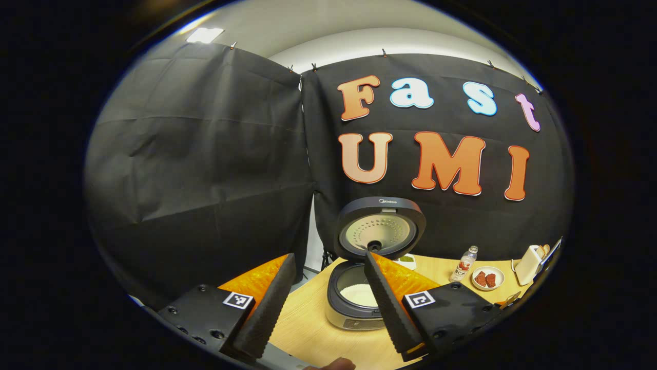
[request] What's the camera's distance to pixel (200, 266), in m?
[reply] Close to 0.455 metres.
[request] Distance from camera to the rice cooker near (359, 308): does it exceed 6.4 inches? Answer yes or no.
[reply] Yes.
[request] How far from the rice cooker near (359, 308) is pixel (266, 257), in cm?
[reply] Close to 70.6 centimetres.
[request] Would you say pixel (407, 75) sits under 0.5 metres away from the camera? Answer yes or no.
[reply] No.
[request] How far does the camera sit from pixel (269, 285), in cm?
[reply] Roughly 8.4 centimetres.
